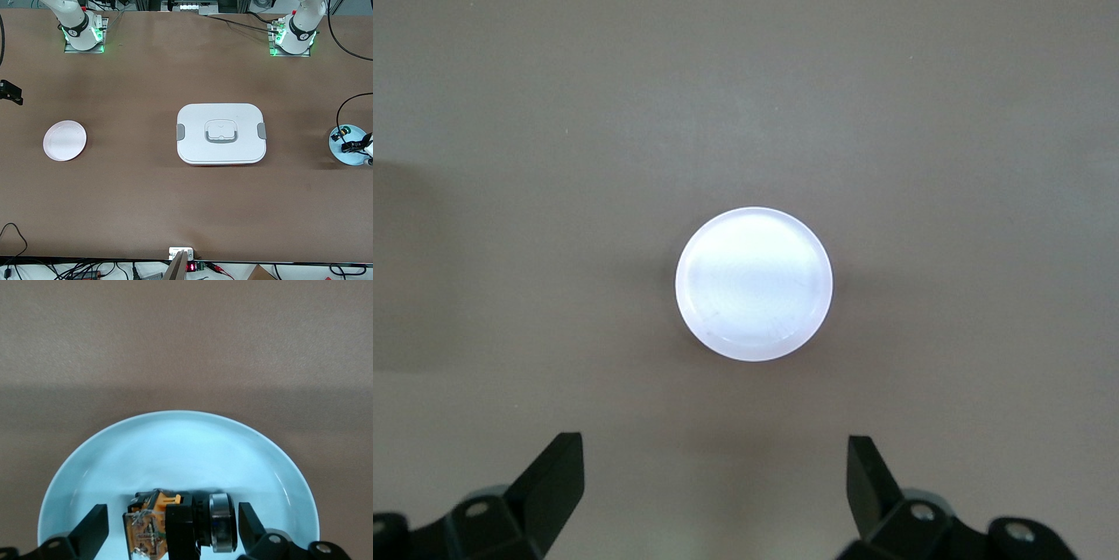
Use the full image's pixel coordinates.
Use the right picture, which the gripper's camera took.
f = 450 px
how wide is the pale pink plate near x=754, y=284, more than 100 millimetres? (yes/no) yes
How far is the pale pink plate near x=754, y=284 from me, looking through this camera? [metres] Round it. 0.54
